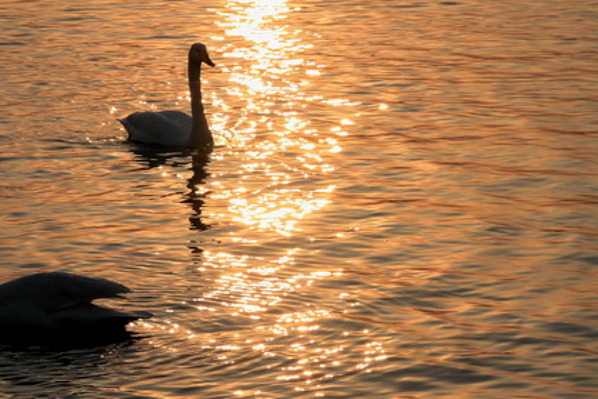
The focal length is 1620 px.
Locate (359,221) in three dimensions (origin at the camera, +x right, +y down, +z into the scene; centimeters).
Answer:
(58, 21, 1544)

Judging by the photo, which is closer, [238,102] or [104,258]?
[104,258]

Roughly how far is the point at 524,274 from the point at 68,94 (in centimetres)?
943

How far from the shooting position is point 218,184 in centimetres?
1733

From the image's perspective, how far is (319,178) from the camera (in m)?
17.1

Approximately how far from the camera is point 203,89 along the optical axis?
22.2 m

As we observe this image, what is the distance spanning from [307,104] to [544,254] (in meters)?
6.90

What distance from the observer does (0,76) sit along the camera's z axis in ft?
74.3

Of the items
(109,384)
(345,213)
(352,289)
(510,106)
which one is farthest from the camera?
(510,106)

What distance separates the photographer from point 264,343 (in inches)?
474

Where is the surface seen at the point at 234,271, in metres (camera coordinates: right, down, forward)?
(-0.56, 0.62, 13.95)

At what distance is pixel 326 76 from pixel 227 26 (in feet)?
15.4

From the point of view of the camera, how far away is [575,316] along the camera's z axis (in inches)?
499

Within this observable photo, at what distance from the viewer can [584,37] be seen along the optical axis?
962 inches

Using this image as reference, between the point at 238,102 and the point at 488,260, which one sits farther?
the point at 238,102

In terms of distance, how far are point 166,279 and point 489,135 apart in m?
6.27

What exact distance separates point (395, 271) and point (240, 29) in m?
13.1

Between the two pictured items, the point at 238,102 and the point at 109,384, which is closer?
the point at 109,384

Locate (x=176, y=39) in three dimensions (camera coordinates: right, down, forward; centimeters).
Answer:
(-194, -252, 2542)

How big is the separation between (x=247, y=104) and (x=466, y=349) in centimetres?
958

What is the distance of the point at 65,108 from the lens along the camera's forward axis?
20760mm

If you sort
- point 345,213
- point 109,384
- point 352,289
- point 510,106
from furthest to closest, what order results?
point 510,106 > point 345,213 > point 352,289 > point 109,384

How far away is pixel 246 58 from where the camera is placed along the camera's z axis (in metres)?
24.0
